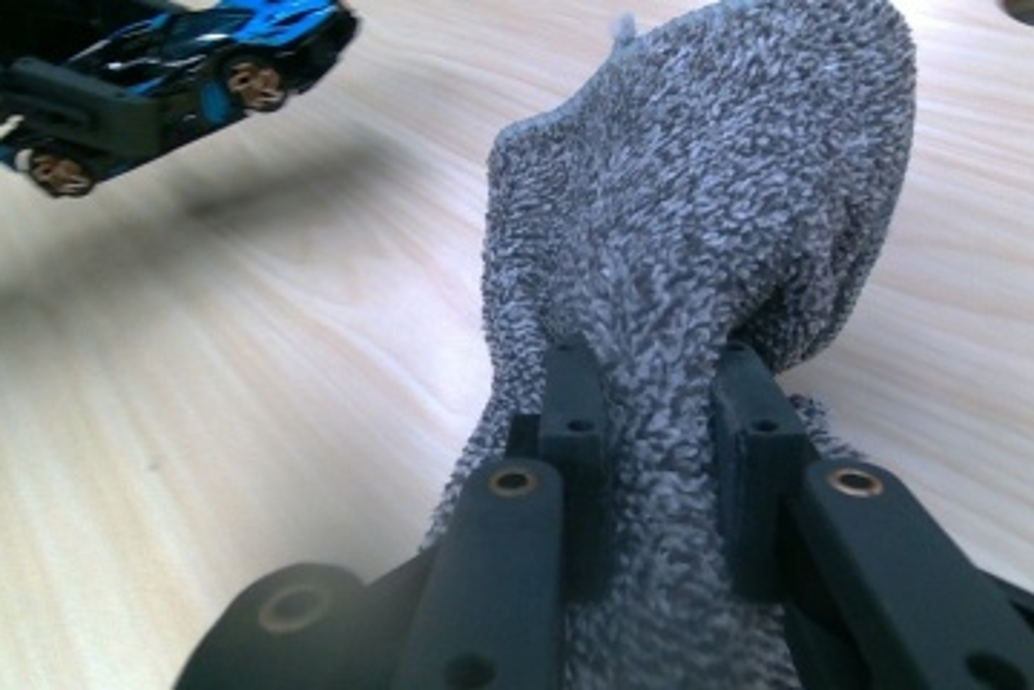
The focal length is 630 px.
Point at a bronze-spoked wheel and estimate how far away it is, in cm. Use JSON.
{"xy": [254, 84], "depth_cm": 22.5}
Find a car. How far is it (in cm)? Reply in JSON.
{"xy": [196, 67], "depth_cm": 21.8}
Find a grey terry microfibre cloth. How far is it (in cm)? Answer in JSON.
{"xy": [696, 194], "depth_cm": 9.4}
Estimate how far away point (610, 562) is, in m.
0.079
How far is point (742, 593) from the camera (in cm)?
7.7
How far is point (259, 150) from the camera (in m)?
0.320
